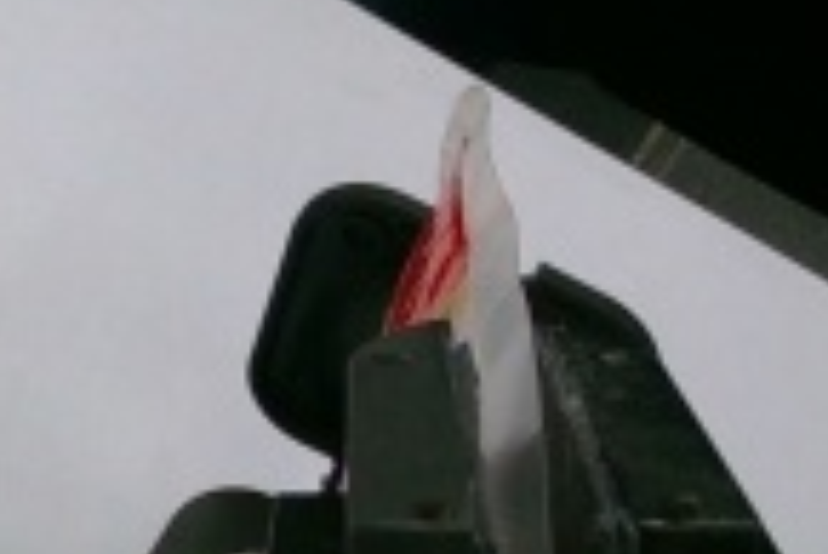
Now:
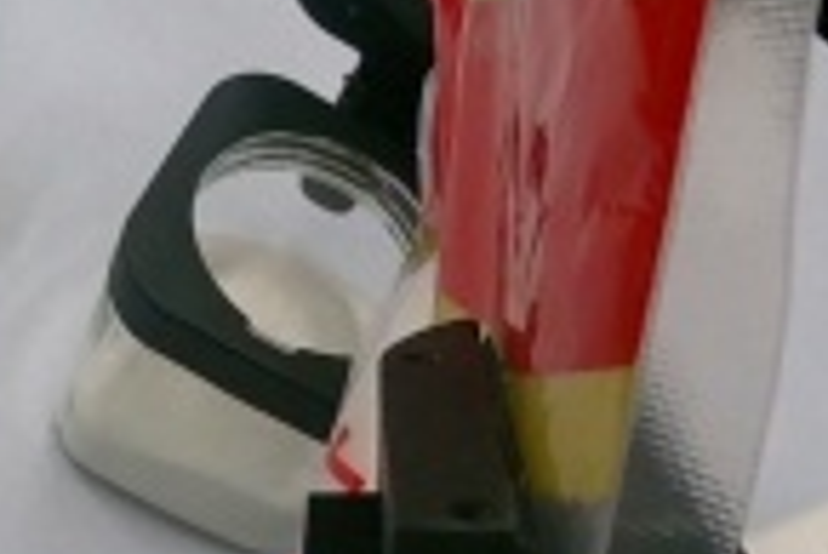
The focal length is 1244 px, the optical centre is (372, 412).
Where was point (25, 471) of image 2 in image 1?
out of view
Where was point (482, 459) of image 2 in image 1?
on the gripper
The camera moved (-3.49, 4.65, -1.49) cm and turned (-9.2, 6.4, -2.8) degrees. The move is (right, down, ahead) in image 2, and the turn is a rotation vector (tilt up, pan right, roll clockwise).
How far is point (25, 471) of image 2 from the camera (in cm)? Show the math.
Same point in image 1: out of view, so can't triangulate
Estimated depth ~ 30.2 cm
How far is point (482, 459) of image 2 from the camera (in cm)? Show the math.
Same point in image 1: it moves with the camera, so can't triangulate
Estimated depth ~ 9.1 cm
